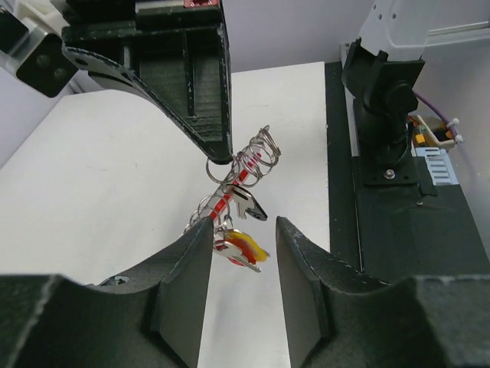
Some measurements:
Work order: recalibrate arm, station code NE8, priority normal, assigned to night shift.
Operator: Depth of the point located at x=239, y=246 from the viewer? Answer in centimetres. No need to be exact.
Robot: Around 21 cm.
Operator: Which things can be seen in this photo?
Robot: There are two dark gripper fingers at the bottom, a black robot gripper above, a tangle of silver wire with red and yellow parts, a pale tabletop, and a black and white robot arm part at the right.
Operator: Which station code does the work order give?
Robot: The work order gives station code NE8.
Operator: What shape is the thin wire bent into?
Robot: Curly loops or coils
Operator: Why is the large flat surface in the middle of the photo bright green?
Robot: It isn't green; the surface is white or pale grey.
